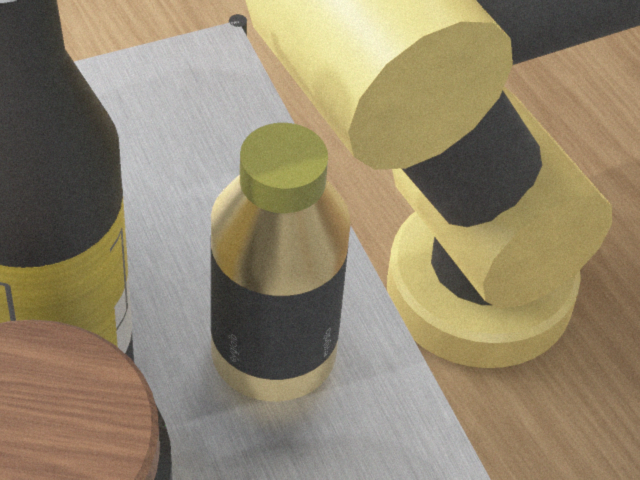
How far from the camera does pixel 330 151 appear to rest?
3.581ft

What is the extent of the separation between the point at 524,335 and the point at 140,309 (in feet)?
1.26

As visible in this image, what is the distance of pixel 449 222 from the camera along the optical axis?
2.995 ft

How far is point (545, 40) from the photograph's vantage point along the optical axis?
0.80m

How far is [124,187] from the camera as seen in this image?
674 mm

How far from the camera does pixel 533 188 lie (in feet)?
2.92

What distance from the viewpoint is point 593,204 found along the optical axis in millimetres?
904

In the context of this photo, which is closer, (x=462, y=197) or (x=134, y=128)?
(x=134, y=128)

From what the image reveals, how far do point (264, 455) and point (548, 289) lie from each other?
15.53 inches

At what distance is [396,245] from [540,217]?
14.0 centimetres

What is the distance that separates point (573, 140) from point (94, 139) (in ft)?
2.21

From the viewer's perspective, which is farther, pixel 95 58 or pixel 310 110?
pixel 310 110

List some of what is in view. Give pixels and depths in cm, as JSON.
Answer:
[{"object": "bottle", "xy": [278, 266], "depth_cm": 54.7}]

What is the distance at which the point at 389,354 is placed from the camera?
0.63m

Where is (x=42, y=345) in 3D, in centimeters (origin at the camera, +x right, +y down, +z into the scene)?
(-8.3, 3.2, 47.2)

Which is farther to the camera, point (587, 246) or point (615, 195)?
point (615, 195)

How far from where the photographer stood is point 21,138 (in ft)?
1.53

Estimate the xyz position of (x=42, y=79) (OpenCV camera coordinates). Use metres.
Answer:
(-0.081, -0.047, 0.460)
